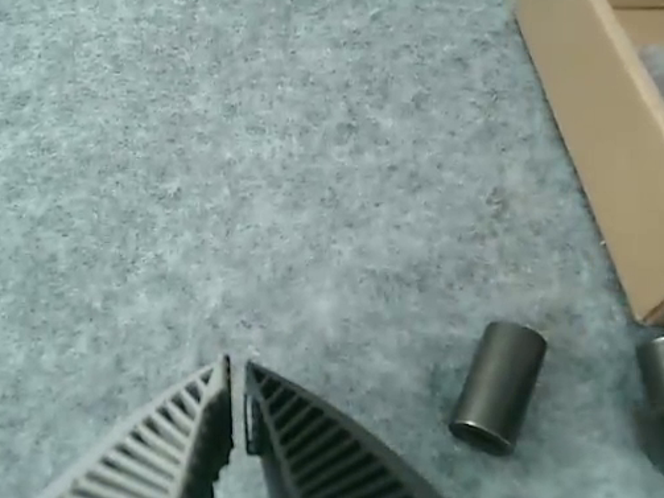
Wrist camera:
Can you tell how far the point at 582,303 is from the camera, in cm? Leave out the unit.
19.7
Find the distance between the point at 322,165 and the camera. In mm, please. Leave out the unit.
221
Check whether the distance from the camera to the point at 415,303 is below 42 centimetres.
yes
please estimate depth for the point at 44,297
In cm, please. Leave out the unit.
19.0
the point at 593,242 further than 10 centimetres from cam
yes
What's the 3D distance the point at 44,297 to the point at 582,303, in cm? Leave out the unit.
17.4
